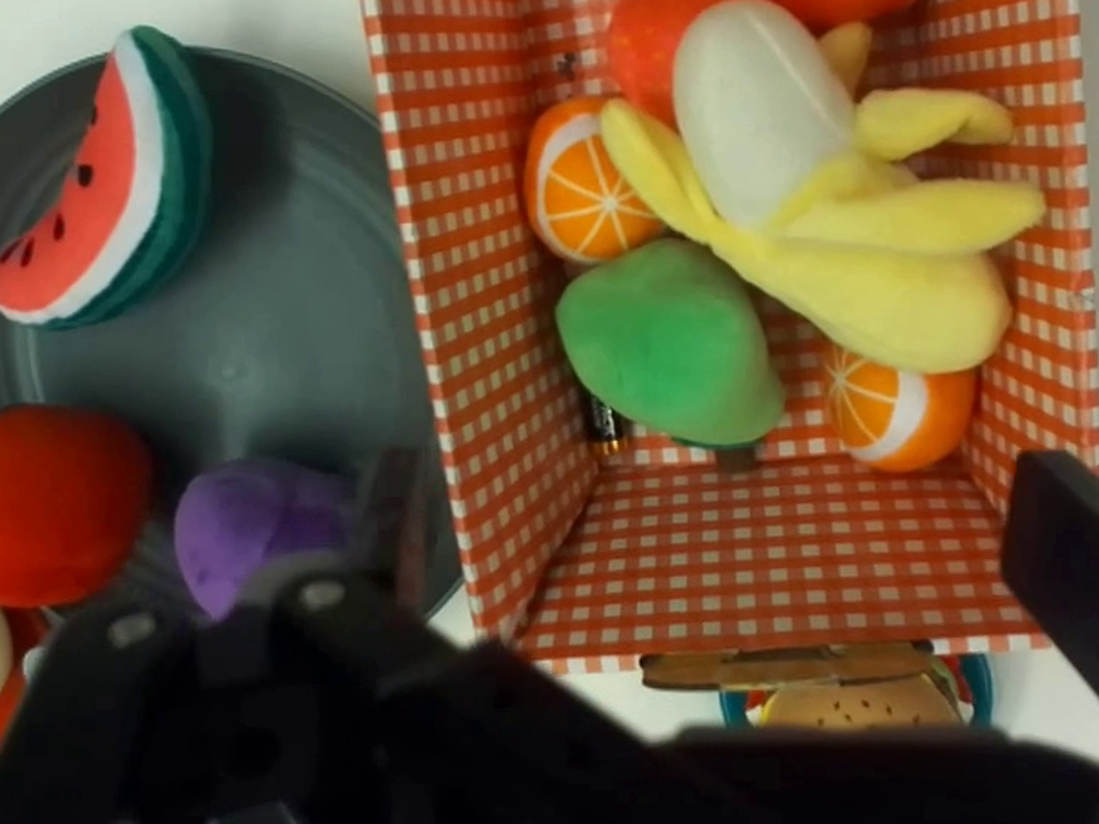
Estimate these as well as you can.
Q: 4 cm of clearance, enough for the green fruit @ (670, 345)?
A: No B: Yes
A: A
Q: Which one is less deep in the scene, the yellow banana @ (864, 234) or the green fruit @ (670, 345)?
A: the green fruit B: the yellow banana
A: B
Q: The checkered box @ (487, 299) is how far from the camera?
A: 21.7 cm B: 35.0 cm
A: B
